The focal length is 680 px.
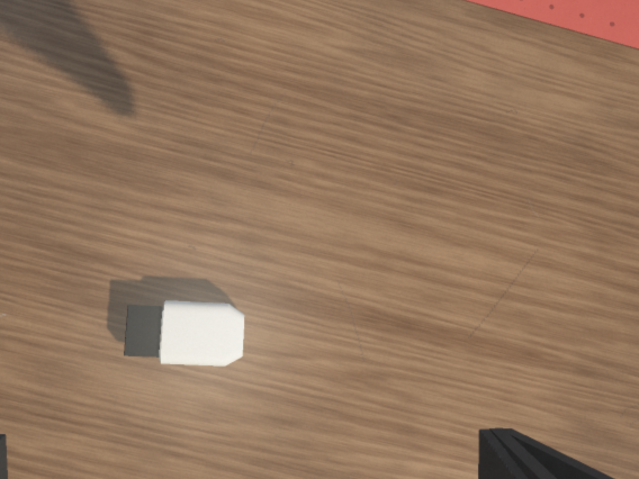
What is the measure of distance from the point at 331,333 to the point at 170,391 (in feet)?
0.21

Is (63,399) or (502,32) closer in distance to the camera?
(63,399)

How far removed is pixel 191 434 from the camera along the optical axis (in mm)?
250

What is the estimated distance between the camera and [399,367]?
0.27 meters

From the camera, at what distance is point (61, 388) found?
0.24 meters

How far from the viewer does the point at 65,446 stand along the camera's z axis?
0.24m

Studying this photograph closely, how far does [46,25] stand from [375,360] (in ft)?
0.60

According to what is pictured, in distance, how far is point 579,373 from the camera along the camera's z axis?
276mm

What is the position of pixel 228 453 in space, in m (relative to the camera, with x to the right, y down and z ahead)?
(-0.033, 0.079, 0.251)

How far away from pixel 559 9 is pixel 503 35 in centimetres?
90.5

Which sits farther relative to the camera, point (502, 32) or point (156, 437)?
point (502, 32)

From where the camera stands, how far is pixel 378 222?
272 mm

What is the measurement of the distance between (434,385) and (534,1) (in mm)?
980

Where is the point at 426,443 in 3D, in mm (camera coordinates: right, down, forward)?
(41, 78, 262)

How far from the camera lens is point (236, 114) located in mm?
270

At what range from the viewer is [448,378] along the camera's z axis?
0.27m

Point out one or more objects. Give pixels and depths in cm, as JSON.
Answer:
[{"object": "plug", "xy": [185, 333], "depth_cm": 24.0}]
